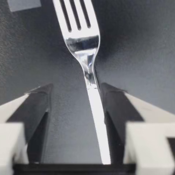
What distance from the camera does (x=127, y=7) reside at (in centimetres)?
16.4

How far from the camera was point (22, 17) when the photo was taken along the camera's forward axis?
16.9 centimetres

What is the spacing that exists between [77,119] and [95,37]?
8.0cm

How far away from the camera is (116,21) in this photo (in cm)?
16.9

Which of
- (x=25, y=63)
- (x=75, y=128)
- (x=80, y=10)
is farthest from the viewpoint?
(x=75, y=128)

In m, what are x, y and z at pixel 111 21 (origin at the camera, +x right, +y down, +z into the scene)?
(0.017, -0.047, 0.169)

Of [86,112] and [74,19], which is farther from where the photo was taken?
[86,112]

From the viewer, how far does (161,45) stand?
17.7 cm

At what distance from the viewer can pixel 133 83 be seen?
19.3 cm

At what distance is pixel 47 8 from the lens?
165 millimetres

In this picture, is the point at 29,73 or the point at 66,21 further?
the point at 29,73

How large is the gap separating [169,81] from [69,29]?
9.0 cm

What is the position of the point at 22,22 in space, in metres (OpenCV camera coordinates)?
(-0.048, -0.049, 0.170)

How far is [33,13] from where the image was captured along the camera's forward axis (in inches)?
6.58

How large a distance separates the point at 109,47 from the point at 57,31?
4.1 centimetres

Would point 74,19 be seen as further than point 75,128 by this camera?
No

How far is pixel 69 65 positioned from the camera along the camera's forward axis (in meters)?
0.186

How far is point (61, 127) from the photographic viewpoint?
0.216 m

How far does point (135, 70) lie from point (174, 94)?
0.133 ft

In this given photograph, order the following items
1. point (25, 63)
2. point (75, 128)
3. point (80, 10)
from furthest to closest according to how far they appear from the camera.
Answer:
1. point (75, 128)
2. point (25, 63)
3. point (80, 10)

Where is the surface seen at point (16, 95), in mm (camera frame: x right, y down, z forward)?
(-62, 7, 201)

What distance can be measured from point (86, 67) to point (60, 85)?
0.095 ft

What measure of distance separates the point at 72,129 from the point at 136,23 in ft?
0.357
